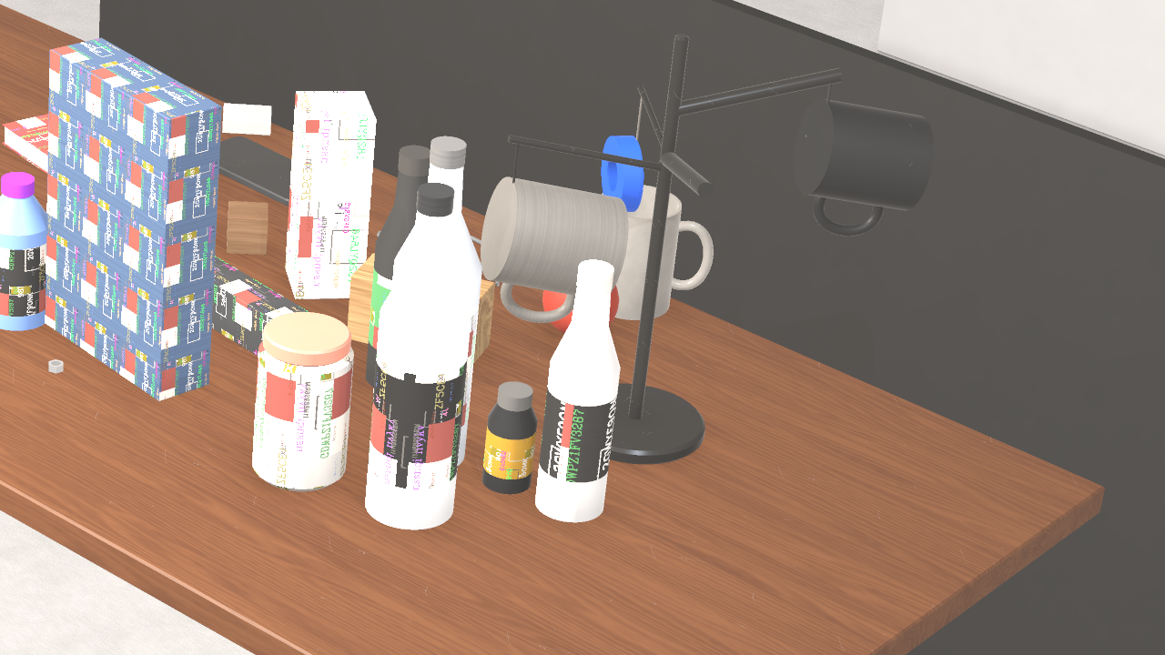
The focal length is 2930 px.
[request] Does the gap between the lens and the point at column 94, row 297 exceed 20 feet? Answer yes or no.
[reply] No
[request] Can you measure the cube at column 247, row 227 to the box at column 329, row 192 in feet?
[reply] Best guess: 0.5 feet.
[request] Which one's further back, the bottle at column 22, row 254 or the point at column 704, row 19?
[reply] The point at column 704, row 19, I'd say.
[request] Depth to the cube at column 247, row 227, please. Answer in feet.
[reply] Its depth is about 9.5 feet.
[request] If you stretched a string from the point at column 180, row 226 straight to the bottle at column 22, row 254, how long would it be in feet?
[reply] ~0.7 feet
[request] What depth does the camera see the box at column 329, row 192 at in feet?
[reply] Around 9.2 feet.
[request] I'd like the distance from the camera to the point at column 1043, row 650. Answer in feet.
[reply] Close to 10.5 feet.
